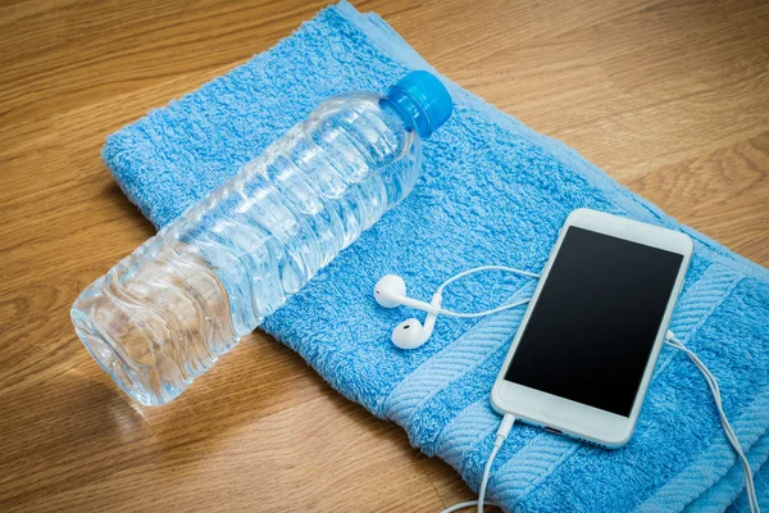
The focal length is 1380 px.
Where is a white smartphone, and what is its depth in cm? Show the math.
Position in the image: (594, 327)
Edges: (550, 430), (640, 222)
Size in pixels = √((640 - 550)² + (430 - 222)²) = 227 px
Actual size ≈ 10.9 cm
Distance = focal length × actual size / size in pixels = 1380 × 10.9 / 227 = 66.3 cm
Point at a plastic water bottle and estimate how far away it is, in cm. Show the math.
Position in the image: (256, 239)
Edges: (103, 367), (441, 85)
Size in pixels = √((441 - 103)² + (367 - 85)²) = 440 px
Actual size ≈ 22.5 cm
Distance = focal length × actual size / size in pixels = 1380 × 22.5 / 440 = 70.6 cm
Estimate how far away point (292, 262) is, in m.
0.71
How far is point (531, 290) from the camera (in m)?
0.69
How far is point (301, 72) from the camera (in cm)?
77.5
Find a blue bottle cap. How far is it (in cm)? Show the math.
Position in the image: (422, 101)
Edges: (401, 78), (442, 123)
Size in pixels = √((442 - 401)² + (123 - 78)²) = 61 px
Actual size ≈ 3.1 cm
Distance = focal length × actual size / size in pixels = 1380 × 3.1 / 61 = 70.1 cm
